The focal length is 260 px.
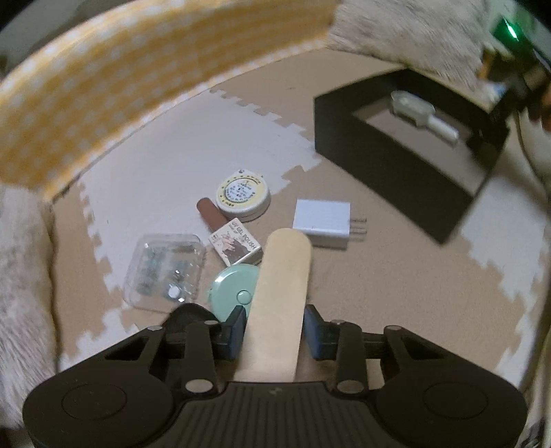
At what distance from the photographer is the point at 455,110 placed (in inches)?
9.84

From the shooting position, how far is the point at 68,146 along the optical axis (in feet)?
0.97

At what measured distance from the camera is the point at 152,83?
0.33 meters

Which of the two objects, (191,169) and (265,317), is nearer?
(265,317)

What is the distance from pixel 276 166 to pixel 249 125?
0.10 m

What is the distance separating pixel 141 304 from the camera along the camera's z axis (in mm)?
215

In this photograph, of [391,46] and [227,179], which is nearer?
[227,179]

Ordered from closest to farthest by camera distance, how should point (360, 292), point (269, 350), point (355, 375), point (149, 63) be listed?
point (355, 375), point (269, 350), point (360, 292), point (149, 63)

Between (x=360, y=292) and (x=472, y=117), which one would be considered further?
(x=472, y=117)

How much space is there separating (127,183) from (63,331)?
8.26 inches

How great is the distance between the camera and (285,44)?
0.43 metres

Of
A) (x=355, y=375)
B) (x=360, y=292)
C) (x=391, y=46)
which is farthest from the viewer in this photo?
(x=391, y=46)

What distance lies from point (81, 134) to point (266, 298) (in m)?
0.41

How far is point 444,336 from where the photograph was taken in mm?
168

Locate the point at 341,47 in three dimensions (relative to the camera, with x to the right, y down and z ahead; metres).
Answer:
(0.158, -0.482, 0.448)

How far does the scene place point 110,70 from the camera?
0.25 metres

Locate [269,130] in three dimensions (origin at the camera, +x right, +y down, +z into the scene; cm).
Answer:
(-0.7, -16.0, 31.3)

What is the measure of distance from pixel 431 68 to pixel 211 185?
53.4cm

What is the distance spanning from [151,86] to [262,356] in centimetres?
43.8

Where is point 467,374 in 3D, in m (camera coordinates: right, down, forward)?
(0.058, 0.037, 0.054)

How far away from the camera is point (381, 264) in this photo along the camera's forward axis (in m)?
0.21

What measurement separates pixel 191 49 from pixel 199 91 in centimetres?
9.2

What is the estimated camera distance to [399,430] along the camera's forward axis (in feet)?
0.14
